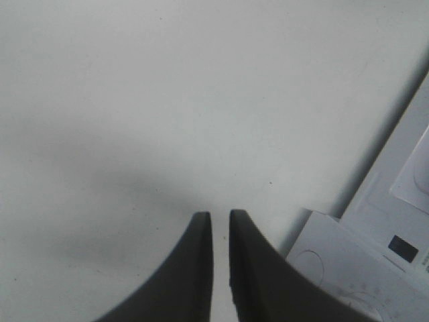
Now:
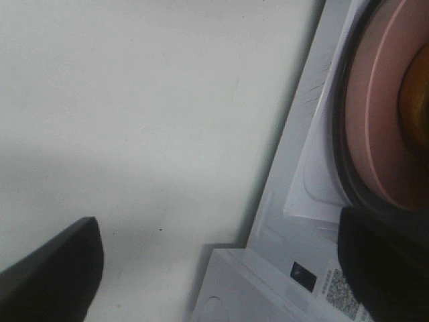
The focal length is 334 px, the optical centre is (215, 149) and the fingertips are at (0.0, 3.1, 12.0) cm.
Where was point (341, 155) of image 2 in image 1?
out of view
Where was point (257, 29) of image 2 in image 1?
[393, 21]
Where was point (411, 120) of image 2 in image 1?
out of view
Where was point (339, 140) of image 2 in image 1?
out of view
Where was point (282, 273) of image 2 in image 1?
[379, 243]
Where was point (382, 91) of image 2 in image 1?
out of view
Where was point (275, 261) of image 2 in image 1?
[373, 233]
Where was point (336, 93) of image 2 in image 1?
out of view
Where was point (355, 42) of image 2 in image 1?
out of view
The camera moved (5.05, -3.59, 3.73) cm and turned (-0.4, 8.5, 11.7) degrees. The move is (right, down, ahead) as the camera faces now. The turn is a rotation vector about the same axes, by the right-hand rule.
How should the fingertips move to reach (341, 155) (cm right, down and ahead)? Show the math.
Same point in image 1: out of view, so can't triangulate
Estimated depth ≈ 27.3 cm
Right of the camera = (x - centre x) · depth / focal length = (341 - 215) · 27.3 / 334 = 10.3 cm
Down from the camera = (y - centre y) · depth / focal length = (155 - 149) · 27.3 / 334 = 0.5 cm
Offset = (right, down, depth) - fingertips = (10.3, 0.5, 27.3) - (0.0, 3.1, 12.0) = (10.3, -2.6, 15.3) cm
Would closing now pinch that exact spot? no
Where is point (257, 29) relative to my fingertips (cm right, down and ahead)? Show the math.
Same point in image 1: (393, 21)
Lens distortion: small
Corrected for the turn = (393, 21) rotated by (0.4, -8.5, -11.7) degrees = (307, -1)
Disparity in x = 307 - 257 = 50 px
Pixels from centre = 307 - 215 = 92 px
Depth = (focal length · move right - pixels from centre · move ahead) / disparity = (334 · 5.05 - 92 · 3.73) / 50 = (1686.7 - 343.16) / 50 = 1343.54 / 50 = 26.9 cm
Right of the camera = (x - centre x) · depth / focal length = (257 - 215) · 26.9 / 334 = 3.4 cm
Down from the camera = (y - centre y) · depth / focal length = (29 - 149) · 26.9 / 334 = -9.7 cm
Offset = (right, down, depth) - fingertips = (3.4, -9.7, 26.9) - (0.0, 3.1, 12.0) = (3.4, -12.8, 14.9) cm
Would closing now pinch that exact spot? no
